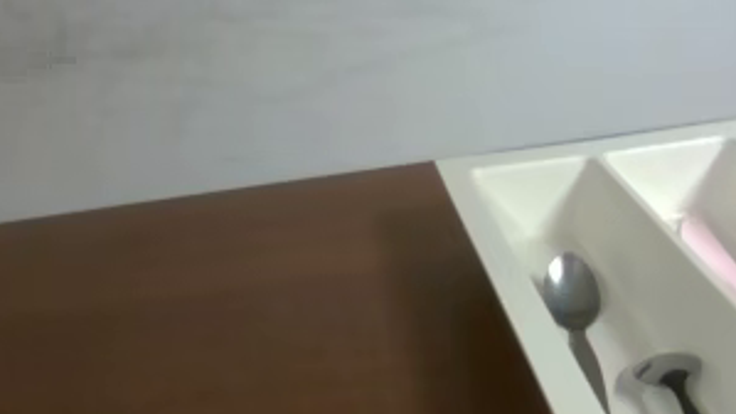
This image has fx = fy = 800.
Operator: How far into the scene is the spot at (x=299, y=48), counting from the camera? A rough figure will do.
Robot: ~59 cm
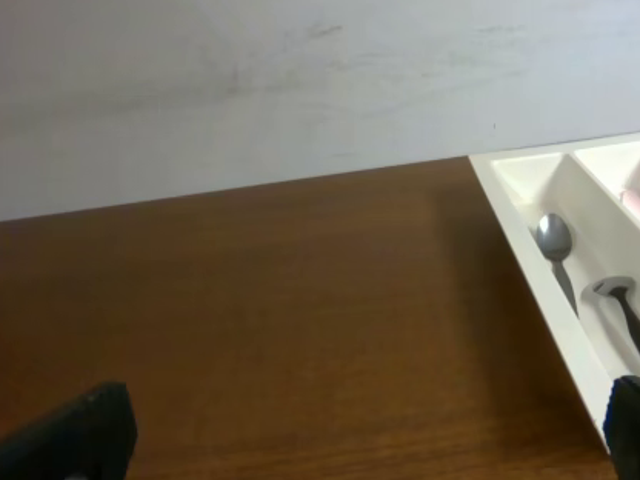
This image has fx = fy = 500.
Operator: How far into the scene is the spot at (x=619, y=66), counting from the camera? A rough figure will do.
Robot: ~54 cm
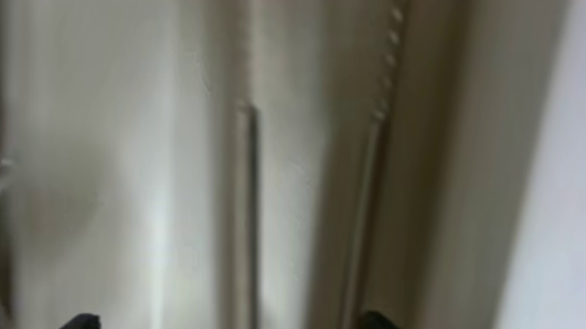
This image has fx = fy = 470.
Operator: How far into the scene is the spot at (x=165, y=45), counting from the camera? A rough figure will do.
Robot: ~13 cm
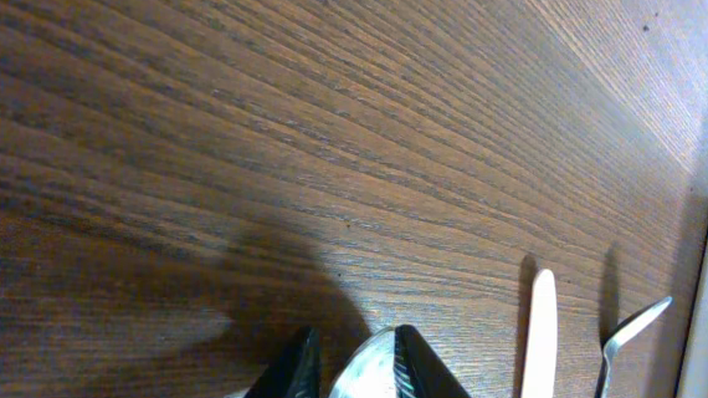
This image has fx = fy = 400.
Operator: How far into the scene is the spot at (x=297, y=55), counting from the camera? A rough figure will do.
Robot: ~9 cm
